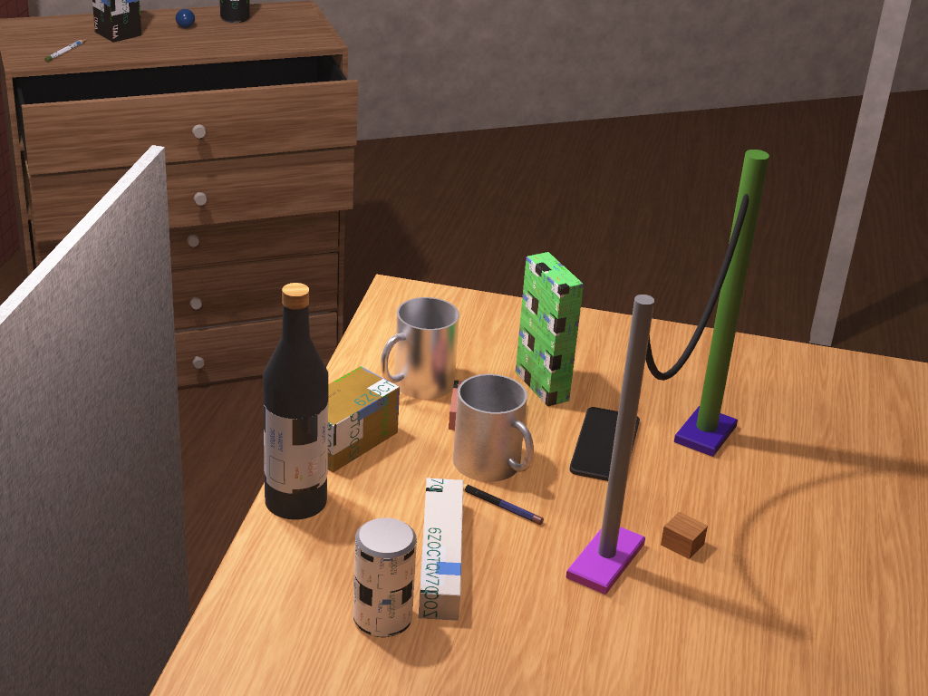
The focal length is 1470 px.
Depth estimate for the pencil seen at column 503, row 504, please. (in feet) Digits only. 6
Depth estimate for the mug seen at column 491, row 433, please. (in feet) Digits only. 6
Depth estimate for the phone seen at column 596, row 444, please. (in feet) Digits only. 6
